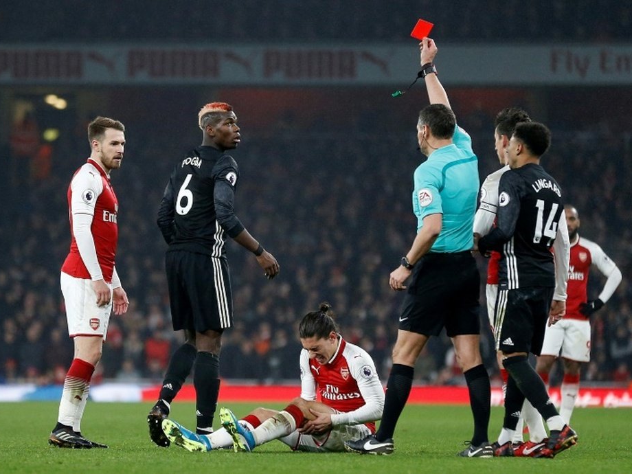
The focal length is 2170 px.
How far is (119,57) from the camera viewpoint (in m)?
50.6

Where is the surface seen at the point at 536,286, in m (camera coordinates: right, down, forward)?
(1.36, 0.31, 13.39)

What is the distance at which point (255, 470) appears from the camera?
36.6ft

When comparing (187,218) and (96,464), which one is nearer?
(96,464)

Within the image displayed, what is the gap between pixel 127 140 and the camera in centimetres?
5533

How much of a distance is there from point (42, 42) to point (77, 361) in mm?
37212

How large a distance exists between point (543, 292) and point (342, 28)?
39774 mm

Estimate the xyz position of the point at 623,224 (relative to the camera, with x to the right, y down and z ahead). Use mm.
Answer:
(6720, -278, 47316)

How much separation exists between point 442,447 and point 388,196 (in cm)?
3532

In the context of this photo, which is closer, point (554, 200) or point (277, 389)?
point (554, 200)

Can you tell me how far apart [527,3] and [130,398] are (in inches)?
812

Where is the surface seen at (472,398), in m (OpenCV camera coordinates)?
(0.98, 1.02, 13.64)

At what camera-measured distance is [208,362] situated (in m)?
14.2

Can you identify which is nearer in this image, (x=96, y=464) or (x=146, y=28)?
(x=96, y=464)

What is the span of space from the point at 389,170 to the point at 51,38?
8.72 m

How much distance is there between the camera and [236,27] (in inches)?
2066

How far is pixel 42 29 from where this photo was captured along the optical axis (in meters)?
51.5

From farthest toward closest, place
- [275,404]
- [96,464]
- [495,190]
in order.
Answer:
[275,404] > [495,190] > [96,464]

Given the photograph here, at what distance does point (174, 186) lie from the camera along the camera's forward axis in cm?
1473

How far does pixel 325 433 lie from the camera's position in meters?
14.0

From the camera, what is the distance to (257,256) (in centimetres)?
1436

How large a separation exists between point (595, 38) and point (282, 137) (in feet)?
28.3

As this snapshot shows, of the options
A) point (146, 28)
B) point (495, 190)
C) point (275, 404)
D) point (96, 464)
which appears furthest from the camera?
point (146, 28)
